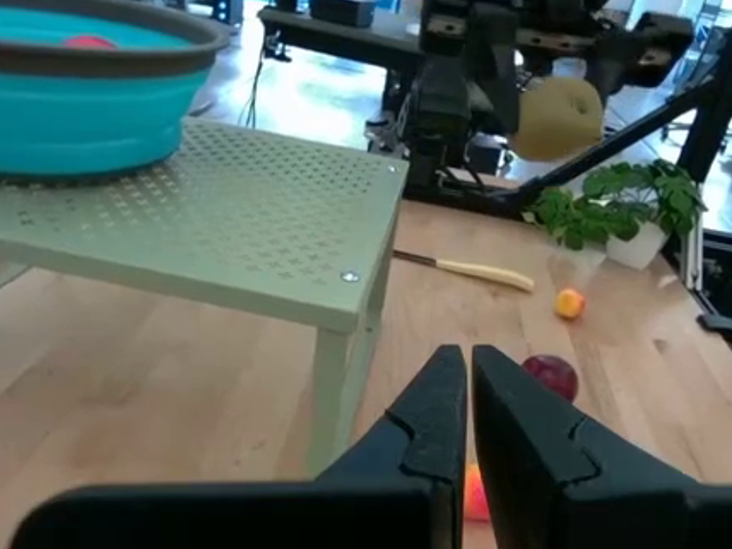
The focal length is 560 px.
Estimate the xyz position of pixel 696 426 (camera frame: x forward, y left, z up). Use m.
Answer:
(0.439, -0.277, -0.127)

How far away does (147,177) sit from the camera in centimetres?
33.8

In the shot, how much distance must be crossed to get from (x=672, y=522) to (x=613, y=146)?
2.534 feet

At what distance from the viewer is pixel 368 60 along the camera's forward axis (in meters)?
1.153

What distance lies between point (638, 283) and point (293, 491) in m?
0.707

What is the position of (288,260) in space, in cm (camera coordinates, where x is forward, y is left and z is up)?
(27.8, 3.8, 0.7)

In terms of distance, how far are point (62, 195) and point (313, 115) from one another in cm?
315.6

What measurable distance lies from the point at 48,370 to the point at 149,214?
0.180m

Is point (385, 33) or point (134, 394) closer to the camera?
point (134, 394)

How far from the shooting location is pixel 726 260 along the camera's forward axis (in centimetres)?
75.8

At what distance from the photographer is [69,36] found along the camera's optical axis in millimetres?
393

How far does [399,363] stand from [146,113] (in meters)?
0.267

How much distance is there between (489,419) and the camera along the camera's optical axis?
3.39 inches

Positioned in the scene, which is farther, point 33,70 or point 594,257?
point 594,257

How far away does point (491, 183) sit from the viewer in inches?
33.67

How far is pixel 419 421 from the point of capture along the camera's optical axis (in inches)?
2.86

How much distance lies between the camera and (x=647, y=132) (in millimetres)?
697

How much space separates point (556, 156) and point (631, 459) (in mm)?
303

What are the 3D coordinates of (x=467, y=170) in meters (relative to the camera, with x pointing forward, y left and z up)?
(0.830, -0.156, 0.159)

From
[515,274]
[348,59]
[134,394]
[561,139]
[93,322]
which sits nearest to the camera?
[561,139]

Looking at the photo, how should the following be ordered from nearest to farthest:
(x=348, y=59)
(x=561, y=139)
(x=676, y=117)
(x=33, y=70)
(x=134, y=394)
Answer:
(x=33, y=70), (x=561, y=139), (x=134, y=394), (x=676, y=117), (x=348, y=59)

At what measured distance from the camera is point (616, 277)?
65.6 cm

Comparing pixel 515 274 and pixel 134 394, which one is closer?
pixel 134 394
